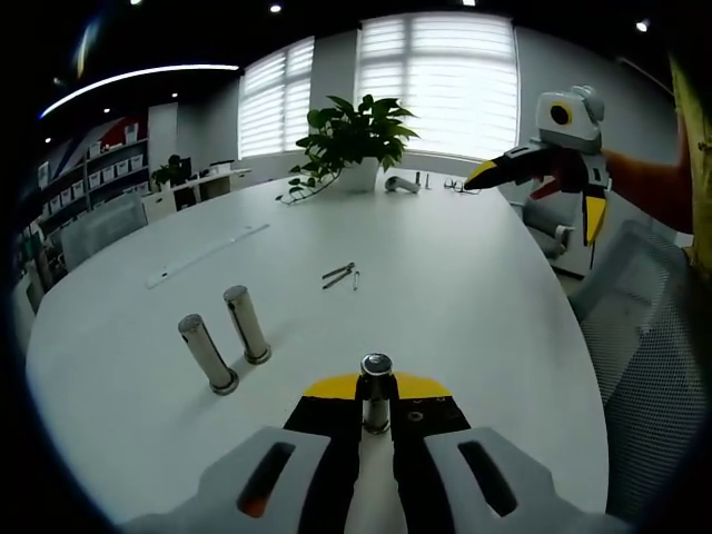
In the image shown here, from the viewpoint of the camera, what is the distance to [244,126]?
2.920 meters

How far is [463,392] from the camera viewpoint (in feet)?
0.493

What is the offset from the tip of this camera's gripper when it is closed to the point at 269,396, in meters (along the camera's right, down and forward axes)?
(-0.078, 0.033, 0.026)

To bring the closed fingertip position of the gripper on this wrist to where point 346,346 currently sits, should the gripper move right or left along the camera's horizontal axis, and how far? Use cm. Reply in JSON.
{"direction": "left", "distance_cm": 2.5}

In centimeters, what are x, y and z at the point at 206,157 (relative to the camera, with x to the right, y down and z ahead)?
(-349.4, -239.6, 359.9)

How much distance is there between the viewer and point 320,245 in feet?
1.237

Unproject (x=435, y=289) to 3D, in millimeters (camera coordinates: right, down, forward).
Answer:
(75, 22, 271)

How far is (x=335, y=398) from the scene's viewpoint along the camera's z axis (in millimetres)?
85

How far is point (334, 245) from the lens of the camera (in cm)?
37.8

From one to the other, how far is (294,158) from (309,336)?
10.332 ft

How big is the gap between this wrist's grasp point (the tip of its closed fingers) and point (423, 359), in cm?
7.7

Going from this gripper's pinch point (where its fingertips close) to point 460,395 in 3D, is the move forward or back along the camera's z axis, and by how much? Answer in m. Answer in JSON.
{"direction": "forward", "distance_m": 0.032}

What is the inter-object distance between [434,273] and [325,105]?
282.4 cm

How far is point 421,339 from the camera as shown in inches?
7.93

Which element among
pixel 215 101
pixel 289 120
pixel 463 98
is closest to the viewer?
pixel 463 98

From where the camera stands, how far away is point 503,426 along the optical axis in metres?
0.119

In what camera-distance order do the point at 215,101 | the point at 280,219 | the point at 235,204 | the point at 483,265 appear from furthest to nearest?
the point at 215,101 → the point at 235,204 → the point at 280,219 → the point at 483,265

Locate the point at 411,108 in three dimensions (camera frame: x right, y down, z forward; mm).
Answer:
(386, -1615, 1904)

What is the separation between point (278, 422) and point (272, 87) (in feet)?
12.856

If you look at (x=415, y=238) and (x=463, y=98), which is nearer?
(x=415, y=238)

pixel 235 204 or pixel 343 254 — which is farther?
pixel 235 204

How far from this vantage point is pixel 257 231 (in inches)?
17.15

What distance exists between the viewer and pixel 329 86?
6.850 ft

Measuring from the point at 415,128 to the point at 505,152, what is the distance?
2.189 metres

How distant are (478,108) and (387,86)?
0.959 metres

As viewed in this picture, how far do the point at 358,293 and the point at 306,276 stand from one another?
3.00 inches

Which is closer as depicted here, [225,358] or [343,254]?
[225,358]
